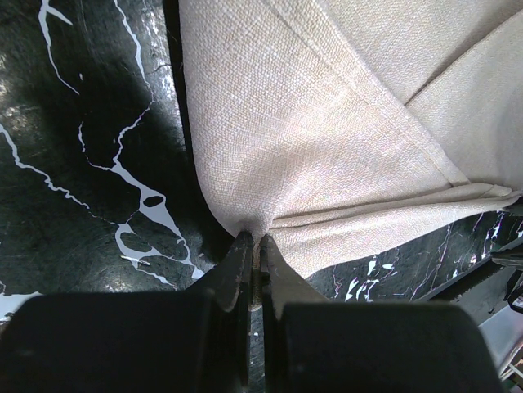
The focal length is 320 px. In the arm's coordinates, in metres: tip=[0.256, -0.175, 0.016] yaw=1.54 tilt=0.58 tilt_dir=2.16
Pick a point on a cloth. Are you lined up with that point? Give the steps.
Cloth: at (315, 155)
Where the gripper would land: (258, 240)
Offset right in the image ≈ 0.032 m
Offset up in the image ≈ 0.034 m
Image right, in the arm's axes = (cos(yaw), sin(yaw)) = (cos(1.54), sin(1.54)) = (0.031, 1.000)
Image up, in the arm's axes = (-sin(yaw), cos(yaw)) = (-1.000, 0.031)
Move = offset right · image right + offset up · image up = 0.032 · (0.031, 1.000) + 0.034 · (-1.000, 0.031) = (-0.033, 0.033) m
New position = tip + move = (0.256, -0.175) + (-0.033, 0.033) = (0.223, -0.142) m
Distance to move = √((-0.033)² + 0.033²) = 0.047 m
Lined up (within 0.02 m)? 0.047 ≥ 0.02, so no
